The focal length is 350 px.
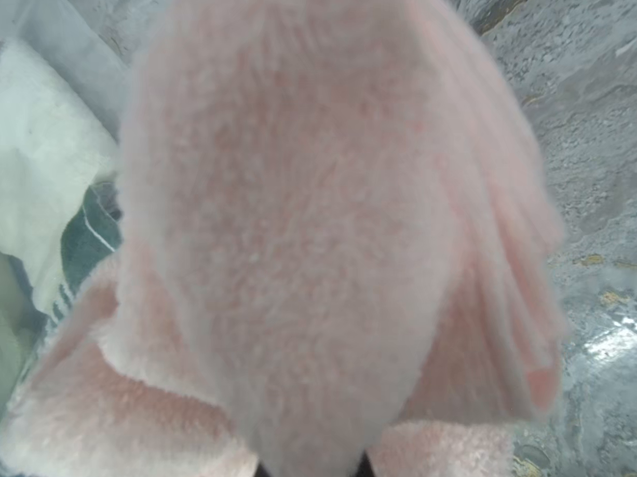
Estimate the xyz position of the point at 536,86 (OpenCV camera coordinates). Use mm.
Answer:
(111, -73, 177)

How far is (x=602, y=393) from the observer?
0.189 meters

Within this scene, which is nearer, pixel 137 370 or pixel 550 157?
pixel 137 370

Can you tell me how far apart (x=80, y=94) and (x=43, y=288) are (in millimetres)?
170

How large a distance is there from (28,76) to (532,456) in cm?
45.7

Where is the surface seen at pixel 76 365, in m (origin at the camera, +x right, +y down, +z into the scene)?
(-0.067, 0.032, 0.097)

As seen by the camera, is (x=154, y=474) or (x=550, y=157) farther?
(x=550, y=157)

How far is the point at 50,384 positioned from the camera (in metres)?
0.097

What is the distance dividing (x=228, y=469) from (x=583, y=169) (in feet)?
0.654

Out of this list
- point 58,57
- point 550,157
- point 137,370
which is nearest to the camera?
point 137,370

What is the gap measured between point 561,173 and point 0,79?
1.424 ft

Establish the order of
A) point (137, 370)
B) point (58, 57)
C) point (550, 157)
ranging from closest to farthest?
point (137, 370)
point (550, 157)
point (58, 57)

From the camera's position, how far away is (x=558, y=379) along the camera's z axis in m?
0.190

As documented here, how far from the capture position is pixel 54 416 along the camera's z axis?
9.3 centimetres

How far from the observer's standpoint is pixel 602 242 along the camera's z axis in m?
0.178

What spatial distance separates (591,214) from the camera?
0.582 ft

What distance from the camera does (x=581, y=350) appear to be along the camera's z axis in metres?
0.189

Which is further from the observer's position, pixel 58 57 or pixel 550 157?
pixel 58 57

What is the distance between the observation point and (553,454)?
7.98 inches

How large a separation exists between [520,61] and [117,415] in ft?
0.721

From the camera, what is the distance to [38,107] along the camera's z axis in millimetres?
296

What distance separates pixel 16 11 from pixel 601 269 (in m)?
0.481

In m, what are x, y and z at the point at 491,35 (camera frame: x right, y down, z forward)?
(0.091, -0.100, 0.180)
